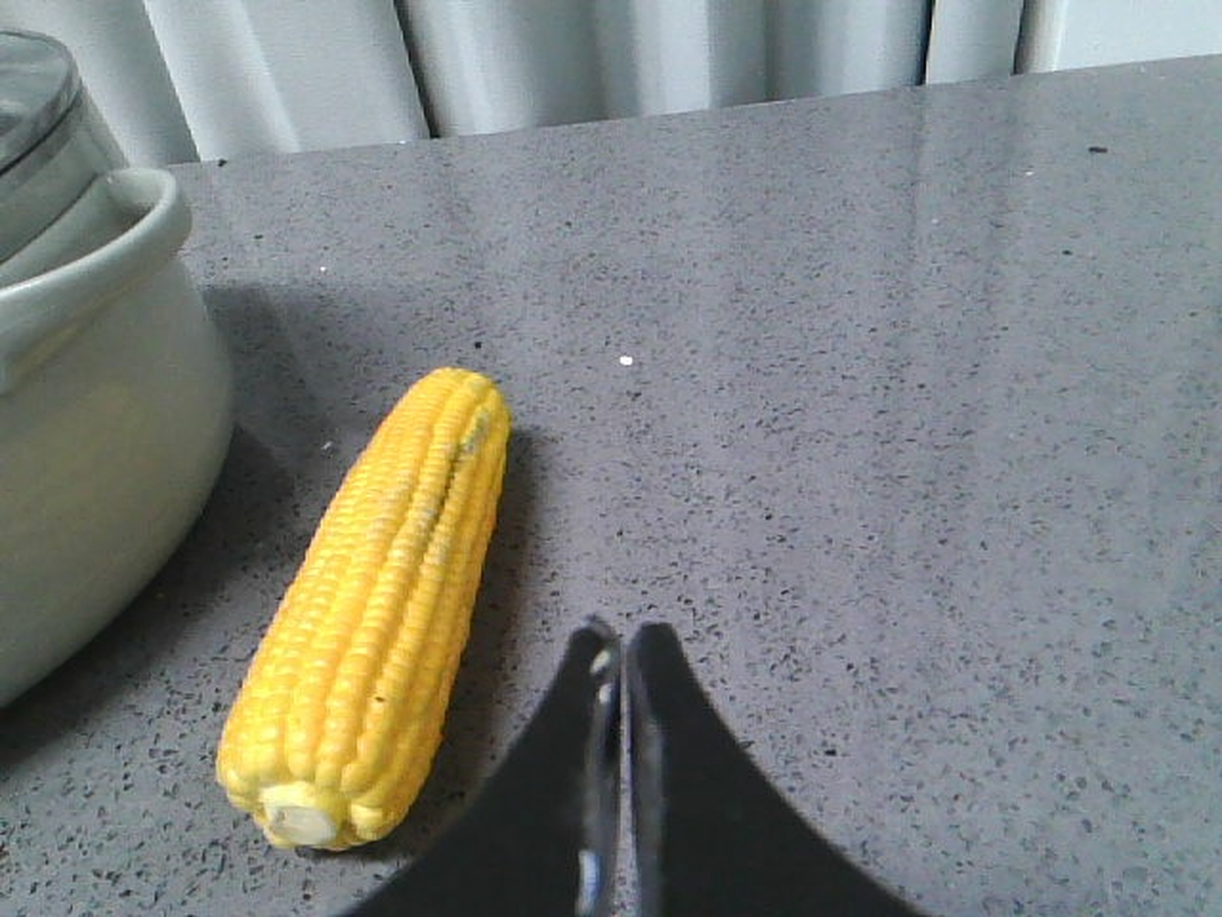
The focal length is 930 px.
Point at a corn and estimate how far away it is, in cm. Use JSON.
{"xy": [333, 730], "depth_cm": 20.4}
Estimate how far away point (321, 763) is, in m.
0.201
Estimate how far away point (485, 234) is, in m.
0.470
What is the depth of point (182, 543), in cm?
32.1
